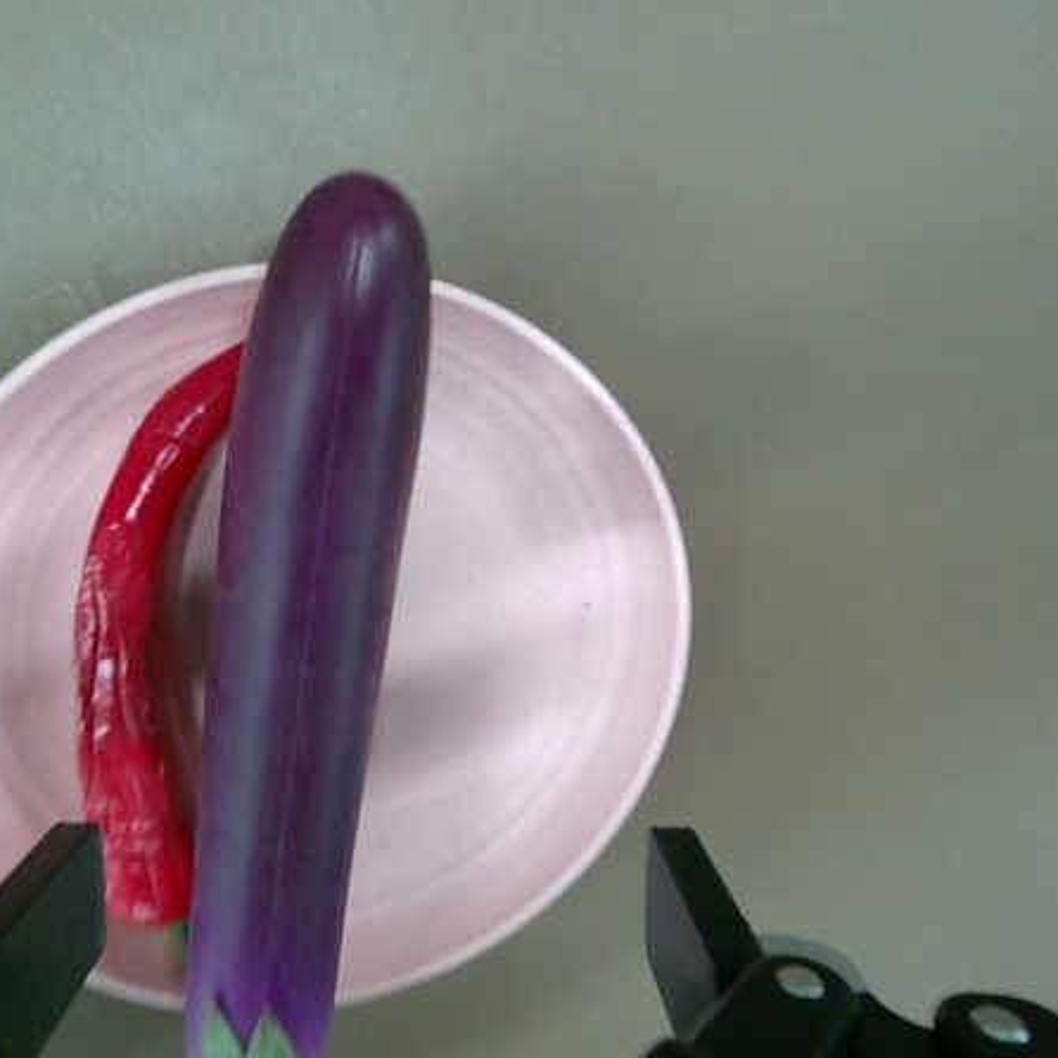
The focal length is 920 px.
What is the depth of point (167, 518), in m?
0.22
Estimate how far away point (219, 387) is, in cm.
21.3
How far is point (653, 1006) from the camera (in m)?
0.32
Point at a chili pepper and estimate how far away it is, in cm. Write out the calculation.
Position in the image: (136, 679)
Edges: (118, 922), (167, 391)
Size in pixels = √((167 − 118)² + (922 − 391)²) = 533 px
Physical size ≈ 13.1 cm
Distance from the camera = focal length × physical size / size in pixels = 920 × 13.1 / 533 = 22.6 cm
